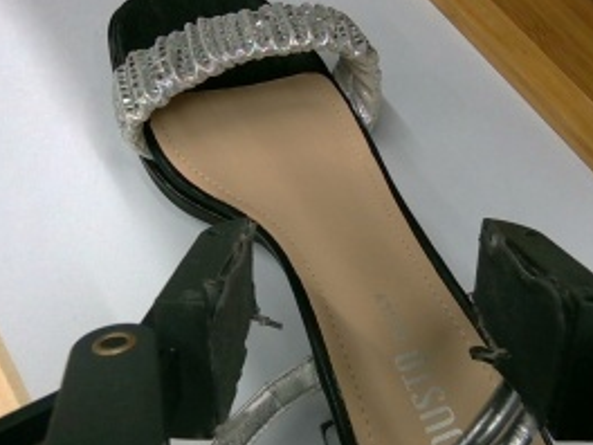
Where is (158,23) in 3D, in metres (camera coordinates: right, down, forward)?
(-0.056, -0.081, 0.201)

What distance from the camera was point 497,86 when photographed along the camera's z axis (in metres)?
0.233

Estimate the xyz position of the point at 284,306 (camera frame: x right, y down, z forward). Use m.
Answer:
(-0.004, 0.032, 0.184)

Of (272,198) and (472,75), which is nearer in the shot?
(272,198)

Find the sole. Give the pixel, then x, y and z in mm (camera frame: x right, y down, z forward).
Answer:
(342, 234), at (16, 4, 162)

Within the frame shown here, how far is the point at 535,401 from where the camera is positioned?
0.076 m

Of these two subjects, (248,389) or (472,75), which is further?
(472,75)

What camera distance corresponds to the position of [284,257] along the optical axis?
15.7 centimetres

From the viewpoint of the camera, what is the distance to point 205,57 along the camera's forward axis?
16.5cm

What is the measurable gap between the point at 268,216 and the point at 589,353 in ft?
0.383

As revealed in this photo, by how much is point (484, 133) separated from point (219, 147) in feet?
0.399

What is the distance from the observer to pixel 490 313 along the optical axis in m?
0.092

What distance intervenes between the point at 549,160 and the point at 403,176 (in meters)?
0.072

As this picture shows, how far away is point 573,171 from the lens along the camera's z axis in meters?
0.218

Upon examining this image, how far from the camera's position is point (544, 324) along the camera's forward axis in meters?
0.073

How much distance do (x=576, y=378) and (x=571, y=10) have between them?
0.837ft

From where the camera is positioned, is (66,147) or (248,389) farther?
(66,147)

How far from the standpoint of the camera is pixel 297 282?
0.151 metres
